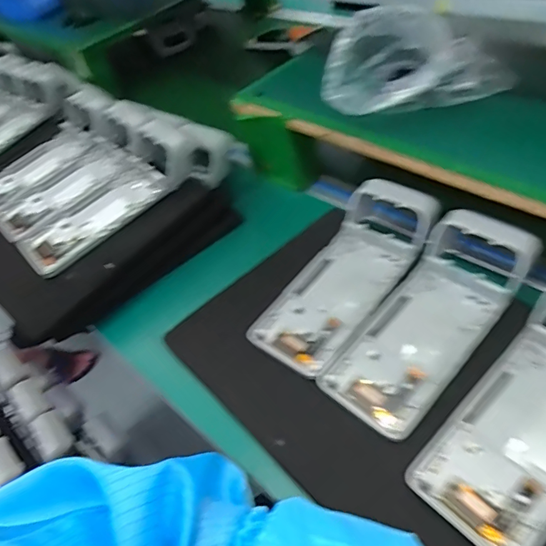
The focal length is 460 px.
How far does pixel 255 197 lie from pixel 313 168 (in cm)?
8.5

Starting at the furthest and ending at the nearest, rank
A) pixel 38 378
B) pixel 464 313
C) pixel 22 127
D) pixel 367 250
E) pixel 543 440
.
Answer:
pixel 38 378 → pixel 22 127 → pixel 367 250 → pixel 464 313 → pixel 543 440

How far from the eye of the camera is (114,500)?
8.22 inches

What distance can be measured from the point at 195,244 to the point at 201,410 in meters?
0.18

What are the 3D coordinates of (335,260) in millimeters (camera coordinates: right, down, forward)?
(65, -13, 470)

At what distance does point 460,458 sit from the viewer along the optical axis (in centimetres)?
32.5

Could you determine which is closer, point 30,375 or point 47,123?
point 47,123

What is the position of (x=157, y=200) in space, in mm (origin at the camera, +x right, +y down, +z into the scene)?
(-130, -81, 513)

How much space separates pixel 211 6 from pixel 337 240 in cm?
79.6

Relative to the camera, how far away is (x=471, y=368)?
366 mm

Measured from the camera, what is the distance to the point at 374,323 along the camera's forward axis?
0.41 meters

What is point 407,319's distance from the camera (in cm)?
40.7

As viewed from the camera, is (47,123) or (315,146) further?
(47,123)

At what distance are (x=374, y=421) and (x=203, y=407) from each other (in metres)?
0.21

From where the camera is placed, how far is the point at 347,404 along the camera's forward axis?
0.36 m

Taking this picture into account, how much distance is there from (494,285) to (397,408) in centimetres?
14.4

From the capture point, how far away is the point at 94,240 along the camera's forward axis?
48.9cm

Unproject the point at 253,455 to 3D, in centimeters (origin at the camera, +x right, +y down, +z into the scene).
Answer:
(-2.1, 20.0, 50.3)

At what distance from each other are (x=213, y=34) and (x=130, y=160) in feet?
2.09

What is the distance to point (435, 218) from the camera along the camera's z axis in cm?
44.0

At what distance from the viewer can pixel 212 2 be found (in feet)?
3.32

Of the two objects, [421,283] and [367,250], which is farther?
[367,250]

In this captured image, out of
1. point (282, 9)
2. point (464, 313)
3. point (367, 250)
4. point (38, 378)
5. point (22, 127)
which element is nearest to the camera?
point (464, 313)
